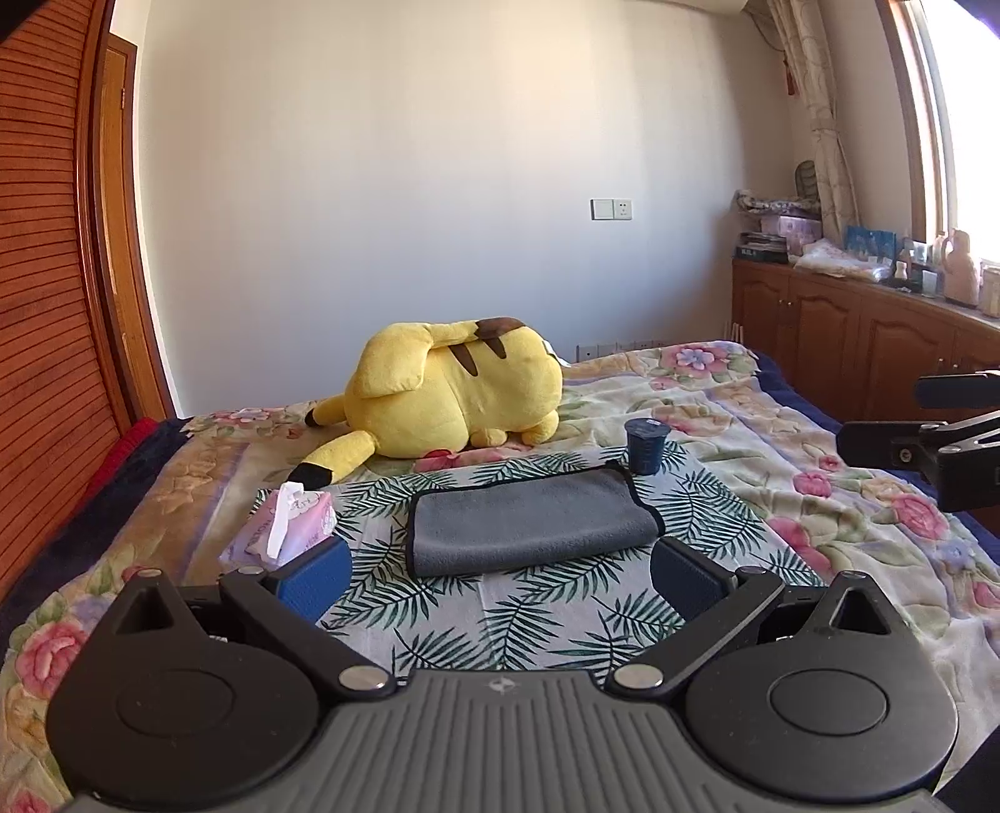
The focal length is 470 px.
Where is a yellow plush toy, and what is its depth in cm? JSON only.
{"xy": [425, 388], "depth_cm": 74.4}
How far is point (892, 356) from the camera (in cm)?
101.0
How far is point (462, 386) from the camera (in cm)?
77.4
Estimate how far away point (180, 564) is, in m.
0.494
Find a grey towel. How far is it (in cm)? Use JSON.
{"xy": [522, 523], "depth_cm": 53.9}
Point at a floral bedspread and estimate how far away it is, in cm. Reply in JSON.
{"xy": [838, 515], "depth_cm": 52.3}
